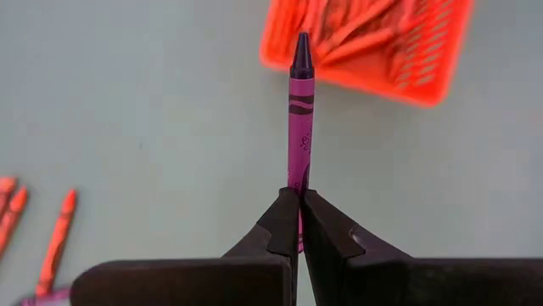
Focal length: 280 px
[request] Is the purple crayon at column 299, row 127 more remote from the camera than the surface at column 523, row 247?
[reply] No
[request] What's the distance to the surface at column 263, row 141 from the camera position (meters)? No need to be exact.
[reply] 0.22m
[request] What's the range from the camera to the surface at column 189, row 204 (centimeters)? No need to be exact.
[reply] 22cm
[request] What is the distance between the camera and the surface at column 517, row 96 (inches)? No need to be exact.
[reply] 8in
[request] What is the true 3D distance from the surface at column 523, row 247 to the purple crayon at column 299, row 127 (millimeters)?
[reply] 245mm
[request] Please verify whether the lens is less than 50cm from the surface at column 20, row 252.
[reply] Yes
